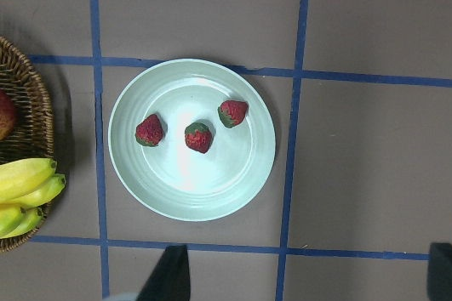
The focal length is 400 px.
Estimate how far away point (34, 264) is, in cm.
52.8
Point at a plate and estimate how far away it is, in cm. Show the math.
Position in the image: (184, 184)
Endpoints: (108, 139), (274, 139)
Size in the image = 274 - 108 = 166 px
Real size ≈ 19.3 cm
Distance from the camera = focal length · real size / size in the image = 400 · 19.3 / 166 = 46.5 cm
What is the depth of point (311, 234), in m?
0.53
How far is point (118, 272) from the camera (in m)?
0.53
